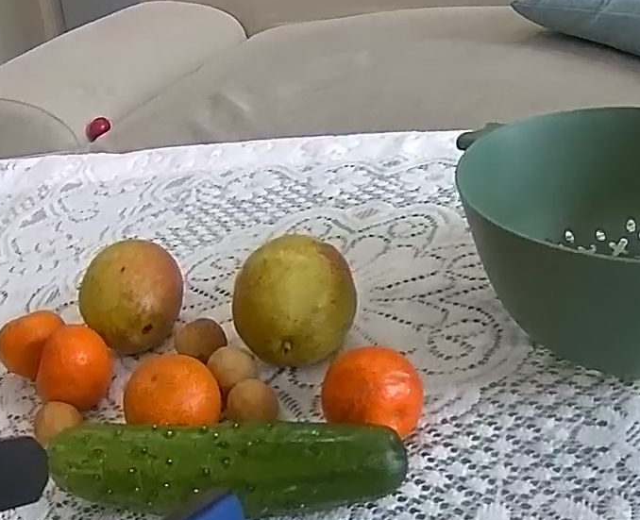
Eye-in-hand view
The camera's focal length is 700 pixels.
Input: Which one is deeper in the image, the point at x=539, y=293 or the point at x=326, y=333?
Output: point at x=326, y=333
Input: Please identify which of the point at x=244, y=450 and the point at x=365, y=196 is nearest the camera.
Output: point at x=244, y=450
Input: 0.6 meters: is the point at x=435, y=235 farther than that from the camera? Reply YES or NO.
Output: NO
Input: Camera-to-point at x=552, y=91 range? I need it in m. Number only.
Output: 0.71
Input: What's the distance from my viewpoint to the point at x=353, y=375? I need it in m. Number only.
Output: 0.29
